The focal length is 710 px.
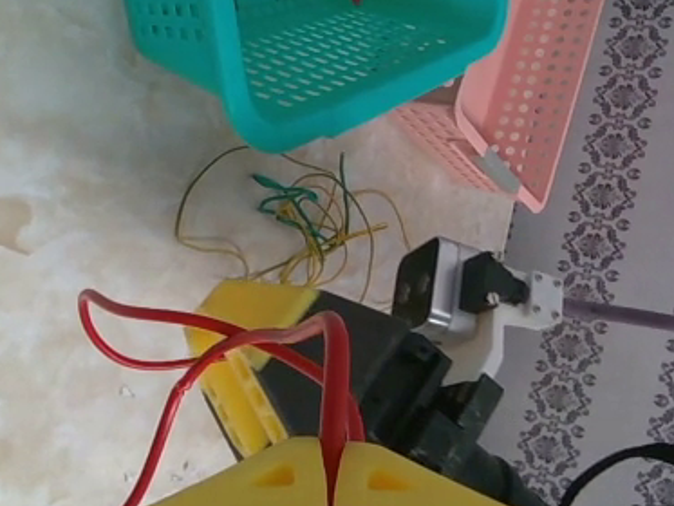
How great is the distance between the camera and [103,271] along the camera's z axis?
376 mm

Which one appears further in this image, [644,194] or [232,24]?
[644,194]

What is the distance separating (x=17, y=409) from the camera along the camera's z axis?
1.152ft

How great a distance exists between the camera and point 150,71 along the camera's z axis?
1.229 ft

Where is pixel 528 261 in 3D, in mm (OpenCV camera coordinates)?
(231, 9, 864)

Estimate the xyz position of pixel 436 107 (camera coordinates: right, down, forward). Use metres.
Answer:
(0.069, -0.101, 0.490)

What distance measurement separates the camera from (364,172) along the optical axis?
0.551m

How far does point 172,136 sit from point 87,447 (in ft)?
0.581

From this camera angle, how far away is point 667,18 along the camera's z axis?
0.807m

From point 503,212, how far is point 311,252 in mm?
336

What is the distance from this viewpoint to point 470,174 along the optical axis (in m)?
0.627

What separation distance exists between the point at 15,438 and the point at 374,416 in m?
0.210

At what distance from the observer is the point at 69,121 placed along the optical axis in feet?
1.125

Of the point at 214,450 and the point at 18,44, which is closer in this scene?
the point at 18,44

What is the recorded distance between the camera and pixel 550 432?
82.7cm

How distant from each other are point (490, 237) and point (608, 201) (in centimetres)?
16.5

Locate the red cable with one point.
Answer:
(338, 387)
